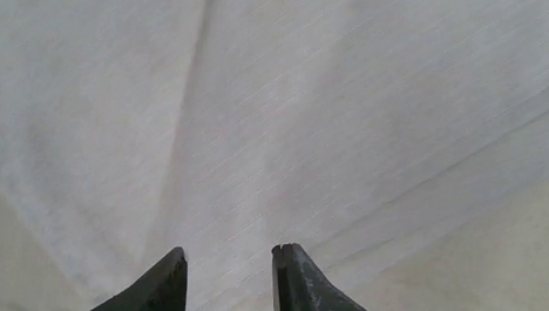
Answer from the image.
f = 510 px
### I want to know how far the spot at [332, 264] is from the camera. Report lengths in metres. Number only.
0.231

### The spot at [61, 140] to the spot at [346, 127], how far? Report lengths in metres. Number only.
0.122

### Straight-line distance, the spot at [364, 5] to the spot at [332, 264]? Report lengths in metres. Number only.
0.114

### Could you tell me how far apart the spot at [339, 243] and the spot at [322, 67] really are? Report lengths in metres. Number only.
0.080

### Estimate how far from the lens the spot at [348, 110] is. Report lengths in metres. Number only.
0.209

### Checking: how far is the spot at [61, 140] from my camera right now? Report lengths in metres. Number only.
0.215

